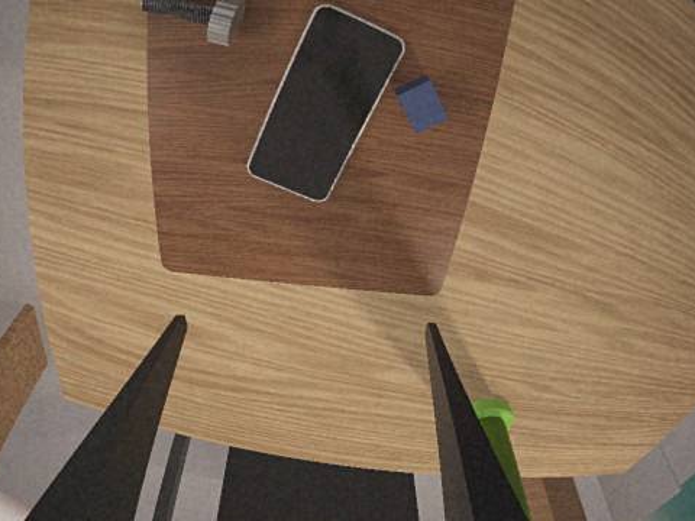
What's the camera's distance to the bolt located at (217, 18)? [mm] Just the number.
256

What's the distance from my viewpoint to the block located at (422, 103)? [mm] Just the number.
310

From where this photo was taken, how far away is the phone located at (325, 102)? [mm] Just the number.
323

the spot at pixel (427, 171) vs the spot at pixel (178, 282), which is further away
spot at pixel (178, 282)

